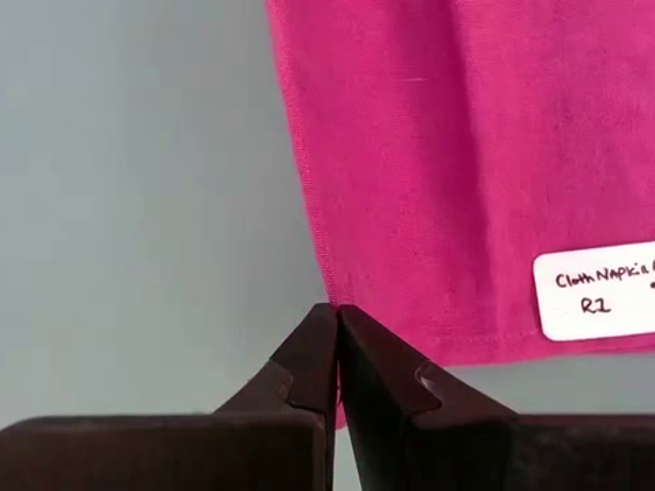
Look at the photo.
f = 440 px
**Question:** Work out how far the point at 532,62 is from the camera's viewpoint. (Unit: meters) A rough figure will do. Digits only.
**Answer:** 0.16

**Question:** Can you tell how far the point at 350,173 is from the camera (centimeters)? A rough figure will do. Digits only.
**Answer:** 16

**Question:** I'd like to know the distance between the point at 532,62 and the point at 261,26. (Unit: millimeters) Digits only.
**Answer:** 103

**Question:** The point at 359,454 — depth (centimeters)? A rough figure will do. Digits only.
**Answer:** 8

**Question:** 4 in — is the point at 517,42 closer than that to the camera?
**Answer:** No.

